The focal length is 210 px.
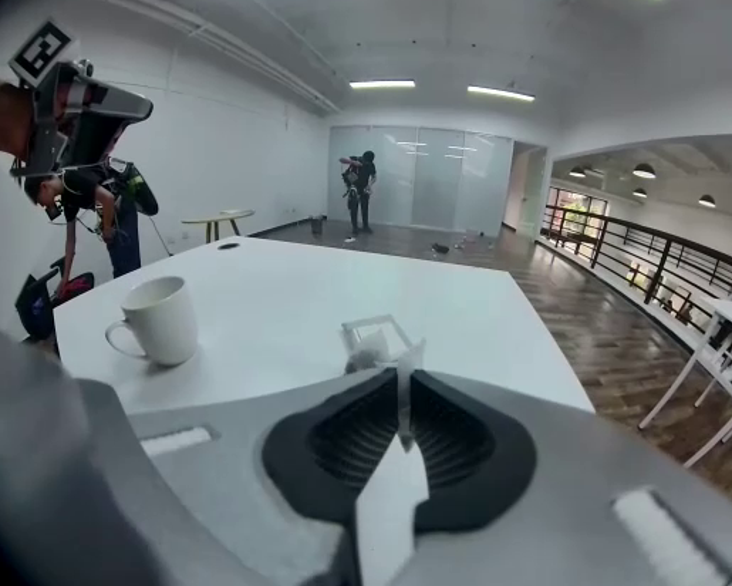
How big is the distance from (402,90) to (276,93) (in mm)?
2485

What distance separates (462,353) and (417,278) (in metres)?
0.211

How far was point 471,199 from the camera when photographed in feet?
12.783

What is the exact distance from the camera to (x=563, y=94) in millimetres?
2067

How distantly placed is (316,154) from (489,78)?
3.881 metres

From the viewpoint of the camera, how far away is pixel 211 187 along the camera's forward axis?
2428 millimetres

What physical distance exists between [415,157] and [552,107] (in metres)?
3.180

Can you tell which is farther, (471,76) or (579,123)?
(471,76)

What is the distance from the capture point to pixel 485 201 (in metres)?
3.816

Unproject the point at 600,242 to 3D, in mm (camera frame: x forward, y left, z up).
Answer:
(2044, -3465, 680)

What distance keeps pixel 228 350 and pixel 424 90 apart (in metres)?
5.219

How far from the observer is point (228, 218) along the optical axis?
52.15 inches

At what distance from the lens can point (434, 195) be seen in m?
4.096

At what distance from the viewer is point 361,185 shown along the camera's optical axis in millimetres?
3433

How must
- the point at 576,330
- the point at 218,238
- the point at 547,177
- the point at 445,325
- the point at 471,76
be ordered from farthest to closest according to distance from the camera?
the point at 547,177 → the point at 471,76 → the point at 218,238 → the point at 576,330 → the point at 445,325

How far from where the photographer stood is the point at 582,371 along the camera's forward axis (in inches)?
35.27

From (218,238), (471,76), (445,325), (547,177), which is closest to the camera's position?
(445,325)

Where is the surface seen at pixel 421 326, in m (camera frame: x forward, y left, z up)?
(0.277, -0.071, -0.045)

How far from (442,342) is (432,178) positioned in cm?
460.1

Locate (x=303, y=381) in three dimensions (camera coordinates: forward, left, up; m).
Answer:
(0.202, 0.060, -0.084)

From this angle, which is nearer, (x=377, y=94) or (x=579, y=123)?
(x=579, y=123)

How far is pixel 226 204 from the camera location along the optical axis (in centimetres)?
273.6

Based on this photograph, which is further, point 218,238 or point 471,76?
point 471,76
